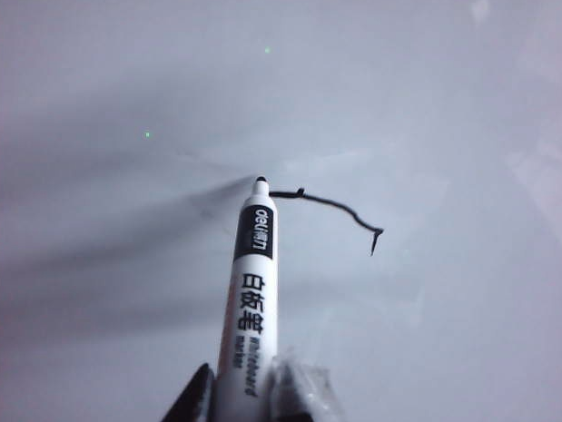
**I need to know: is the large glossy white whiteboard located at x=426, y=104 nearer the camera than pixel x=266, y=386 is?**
No.

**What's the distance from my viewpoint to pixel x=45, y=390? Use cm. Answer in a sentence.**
The estimated depth of pixel x=45, y=390 from the camera is 33 cm.

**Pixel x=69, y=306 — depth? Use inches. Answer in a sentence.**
The camera sees pixel x=69, y=306 at a depth of 11 in.

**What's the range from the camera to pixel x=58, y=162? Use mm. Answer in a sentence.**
Measured from the camera, pixel x=58, y=162 is 230 mm away.

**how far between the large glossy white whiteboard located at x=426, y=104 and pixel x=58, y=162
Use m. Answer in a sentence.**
The estimated distance from pixel x=58, y=162 to the large glossy white whiteboard located at x=426, y=104 is 0.19 m.

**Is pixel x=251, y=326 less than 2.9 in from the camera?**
No.

